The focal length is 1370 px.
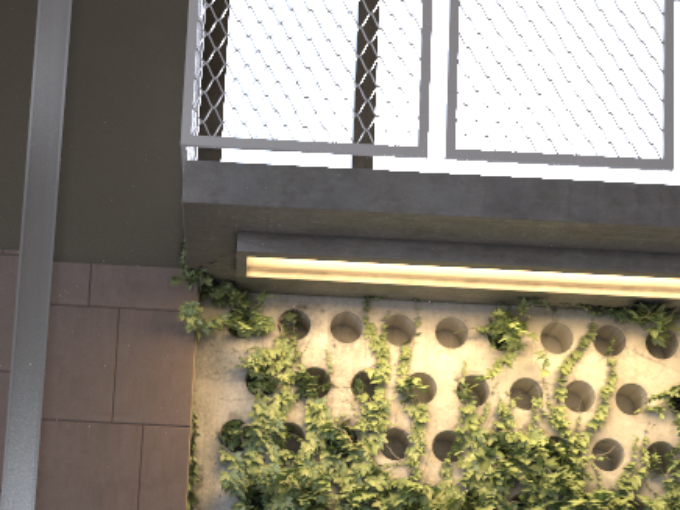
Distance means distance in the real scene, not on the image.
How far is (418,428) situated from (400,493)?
35cm

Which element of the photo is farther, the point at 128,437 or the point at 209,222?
the point at 128,437

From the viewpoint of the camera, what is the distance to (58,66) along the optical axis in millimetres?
2642

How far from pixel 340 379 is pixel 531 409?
89 centimetres

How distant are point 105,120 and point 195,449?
1495 mm

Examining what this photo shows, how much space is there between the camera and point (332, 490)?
5775mm

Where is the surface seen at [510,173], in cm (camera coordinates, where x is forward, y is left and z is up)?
(635, -75, 34)

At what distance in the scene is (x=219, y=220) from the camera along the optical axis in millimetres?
5252

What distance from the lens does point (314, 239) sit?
17.6ft

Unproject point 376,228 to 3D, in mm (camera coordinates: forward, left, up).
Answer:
(5290, -135, 92)

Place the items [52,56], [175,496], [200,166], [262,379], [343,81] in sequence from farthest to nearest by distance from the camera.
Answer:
[343,81]
[262,379]
[175,496]
[200,166]
[52,56]

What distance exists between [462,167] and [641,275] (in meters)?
1.16

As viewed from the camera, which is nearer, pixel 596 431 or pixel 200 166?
pixel 200 166

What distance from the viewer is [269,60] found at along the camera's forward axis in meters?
6.44

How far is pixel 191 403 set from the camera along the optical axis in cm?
571

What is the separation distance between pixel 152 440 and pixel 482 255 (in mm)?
1541

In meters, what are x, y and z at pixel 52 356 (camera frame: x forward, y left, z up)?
(5.73, 1.21, -0.42)

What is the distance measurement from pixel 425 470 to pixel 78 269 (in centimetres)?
171

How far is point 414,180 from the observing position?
519 centimetres

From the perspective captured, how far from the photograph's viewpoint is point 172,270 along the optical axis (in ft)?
19.4

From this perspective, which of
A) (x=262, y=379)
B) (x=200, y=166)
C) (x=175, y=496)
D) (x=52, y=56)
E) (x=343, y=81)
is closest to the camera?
(x=52, y=56)

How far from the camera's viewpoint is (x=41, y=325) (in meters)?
2.48

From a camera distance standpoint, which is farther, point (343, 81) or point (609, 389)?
point (343, 81)
